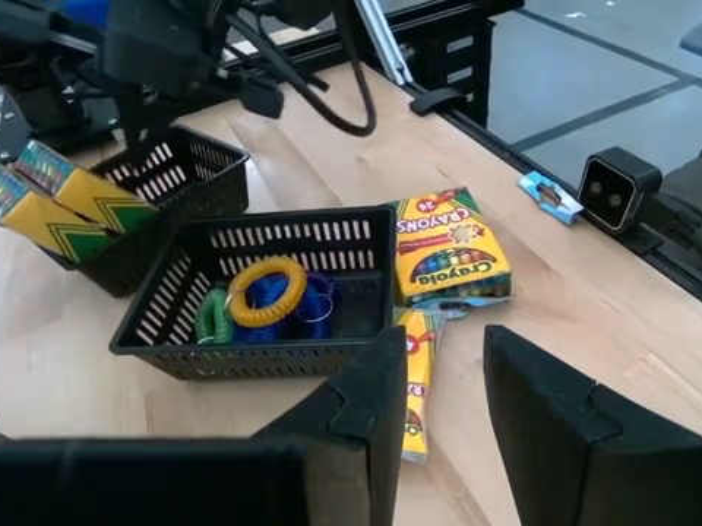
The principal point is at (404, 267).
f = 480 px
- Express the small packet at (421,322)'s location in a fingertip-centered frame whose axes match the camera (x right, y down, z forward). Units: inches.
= (0.0, 0.6, 7.2)
